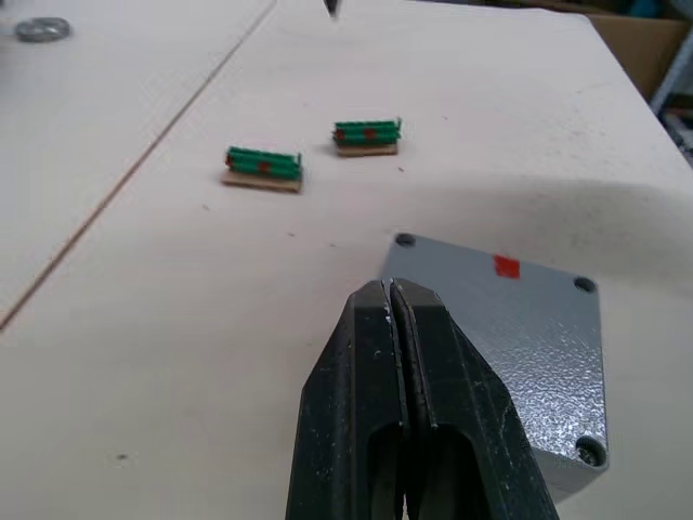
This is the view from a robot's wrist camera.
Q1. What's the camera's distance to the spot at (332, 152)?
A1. ~299 millimetres

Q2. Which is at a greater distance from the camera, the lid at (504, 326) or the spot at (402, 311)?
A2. The lid at (504, 326)

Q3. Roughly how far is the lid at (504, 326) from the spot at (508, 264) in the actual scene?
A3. ~28 millimetres

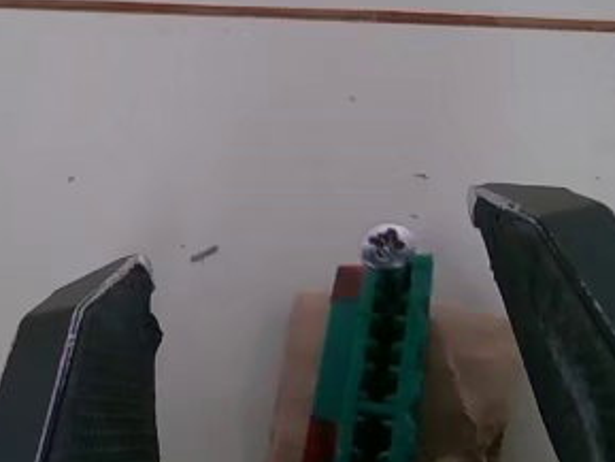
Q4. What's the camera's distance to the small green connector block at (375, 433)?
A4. ~99 millimetres

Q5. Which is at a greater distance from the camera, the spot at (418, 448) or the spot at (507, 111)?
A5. The spot at (507, 111)

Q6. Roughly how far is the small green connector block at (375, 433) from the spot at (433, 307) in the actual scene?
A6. ~21 millimetres

